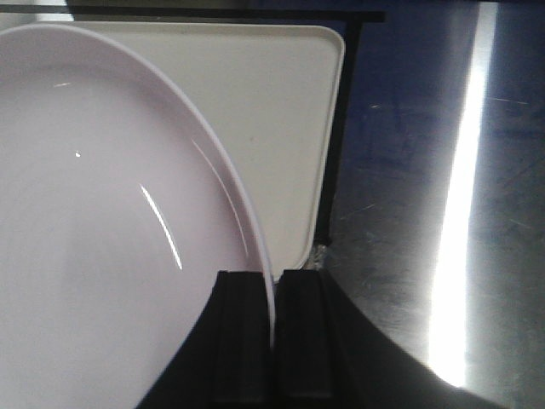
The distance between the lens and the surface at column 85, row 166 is 16.4 cm.
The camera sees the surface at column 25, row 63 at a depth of 15.8 cm.
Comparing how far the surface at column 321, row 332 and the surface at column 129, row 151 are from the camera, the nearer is the surface at column 321, row 332.
